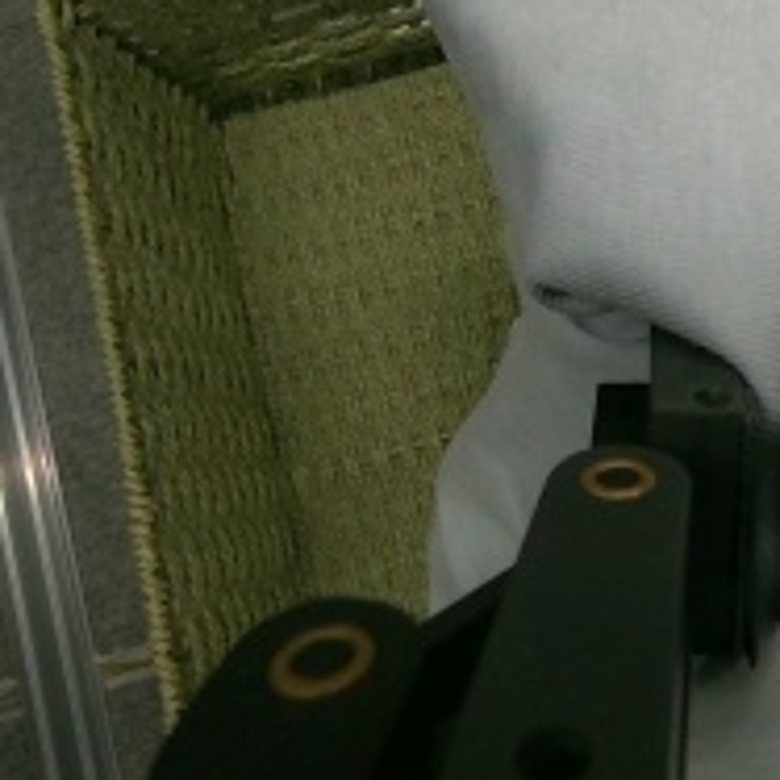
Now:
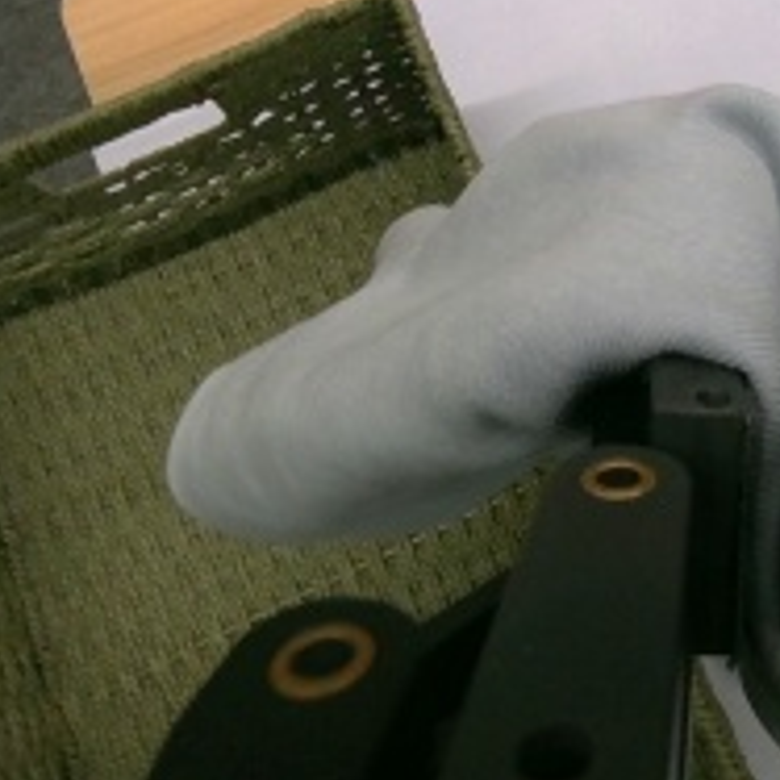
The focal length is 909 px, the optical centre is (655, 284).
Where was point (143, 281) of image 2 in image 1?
[392, 88]
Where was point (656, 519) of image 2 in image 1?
on the gripper
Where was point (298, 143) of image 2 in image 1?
out of view
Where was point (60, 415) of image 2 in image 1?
[306, 206]
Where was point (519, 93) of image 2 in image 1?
out of view
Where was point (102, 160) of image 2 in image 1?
out of view
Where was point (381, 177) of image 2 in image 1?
hidden
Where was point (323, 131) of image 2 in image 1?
out of view
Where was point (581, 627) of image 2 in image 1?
on the gripper
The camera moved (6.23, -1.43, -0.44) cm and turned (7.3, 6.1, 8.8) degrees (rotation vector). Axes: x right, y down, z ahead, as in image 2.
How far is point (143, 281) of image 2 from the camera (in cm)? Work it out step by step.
In image 1: (392, 88)
Lens distortion: small
With the camera's turn undone = (392, 88) rotated by (-7.3, -6.1, -8.8) degrees = (270, 252)
Shift in x = 270 - 143 = 127 px
Pixels from centre = 270 - 655 = -385 px
Depth = (focal length × move right - pixels from centre × move ahead) / shift = (909 × 6.23 - (-385) × (-0.44)) / 127 = (5663.07 - 169.4) / 127 = 5493.67 / 127 = 43.3 cm
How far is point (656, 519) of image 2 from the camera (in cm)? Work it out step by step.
In image 1: it moves with the camera, so can't triangulate
Depth ≈ 6.7 cm
